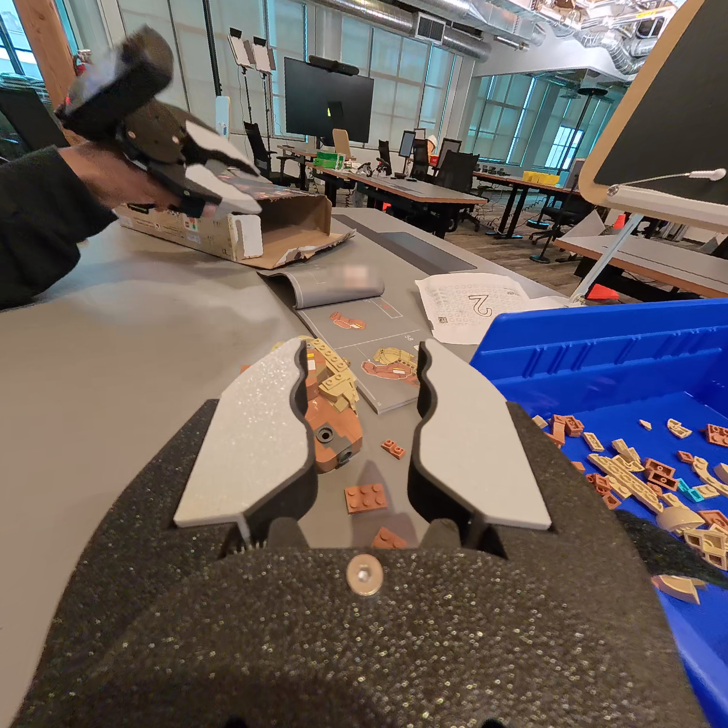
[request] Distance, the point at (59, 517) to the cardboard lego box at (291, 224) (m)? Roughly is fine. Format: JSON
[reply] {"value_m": 0.62}
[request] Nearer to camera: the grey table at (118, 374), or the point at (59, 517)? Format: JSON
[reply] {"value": "point at (59, 517)"}
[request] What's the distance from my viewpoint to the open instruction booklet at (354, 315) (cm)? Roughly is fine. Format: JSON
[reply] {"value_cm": 38}
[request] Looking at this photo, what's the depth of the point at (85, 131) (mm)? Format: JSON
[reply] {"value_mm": 287}
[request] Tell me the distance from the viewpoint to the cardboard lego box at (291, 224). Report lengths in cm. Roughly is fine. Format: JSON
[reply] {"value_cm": 65}
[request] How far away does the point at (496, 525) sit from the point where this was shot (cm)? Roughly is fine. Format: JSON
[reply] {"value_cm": 6}
